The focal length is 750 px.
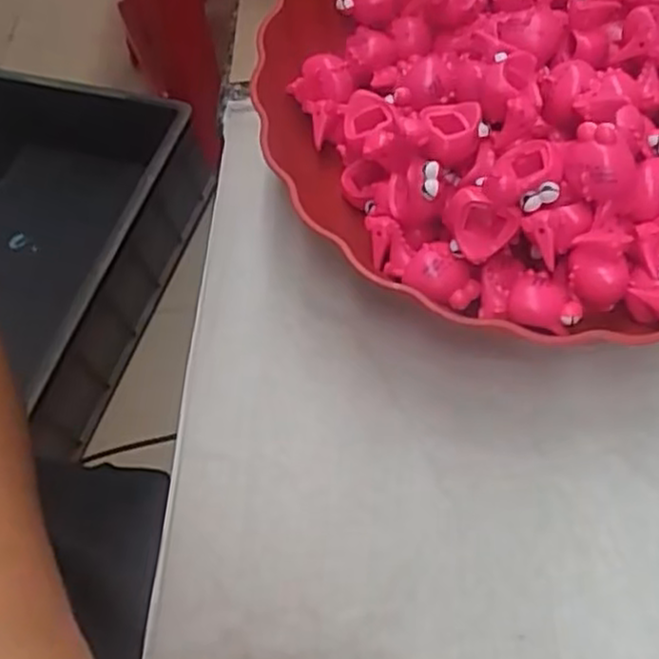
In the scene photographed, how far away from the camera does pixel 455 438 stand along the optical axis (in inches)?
10.76

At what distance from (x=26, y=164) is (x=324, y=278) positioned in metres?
1.24

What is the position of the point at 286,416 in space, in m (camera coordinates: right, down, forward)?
(-0.014, 0.030, 0.282)

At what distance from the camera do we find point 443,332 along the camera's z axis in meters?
0.29

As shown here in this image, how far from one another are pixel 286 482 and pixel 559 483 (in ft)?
0.31

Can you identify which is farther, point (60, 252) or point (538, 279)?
point (60, 252)

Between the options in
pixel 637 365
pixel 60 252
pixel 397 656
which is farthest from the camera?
pixel 60 252

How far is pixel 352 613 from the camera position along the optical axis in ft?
0.82

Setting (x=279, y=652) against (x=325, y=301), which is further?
(x=325, y=301)

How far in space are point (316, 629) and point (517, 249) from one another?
14.9 cm

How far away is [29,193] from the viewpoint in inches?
52.34

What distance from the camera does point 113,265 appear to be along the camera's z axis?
1.05 m

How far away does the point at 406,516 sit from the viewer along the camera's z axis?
0.854ft

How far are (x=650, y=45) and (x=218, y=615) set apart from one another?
25.0 centimetres

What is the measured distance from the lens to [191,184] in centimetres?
118.1

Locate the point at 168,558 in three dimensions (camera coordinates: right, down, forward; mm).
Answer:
(-48, 70, 258)

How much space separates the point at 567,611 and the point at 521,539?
0.083 ft

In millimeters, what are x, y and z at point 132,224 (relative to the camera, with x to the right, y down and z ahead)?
(-258, -145, 1055)

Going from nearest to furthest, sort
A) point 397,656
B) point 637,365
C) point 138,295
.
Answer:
point 397,656 < point 637,365 < point 138,295

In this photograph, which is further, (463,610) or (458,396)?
(458,396)

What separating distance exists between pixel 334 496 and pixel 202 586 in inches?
1.87

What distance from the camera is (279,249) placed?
0.32 metres

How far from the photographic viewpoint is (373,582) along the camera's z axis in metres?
0.25
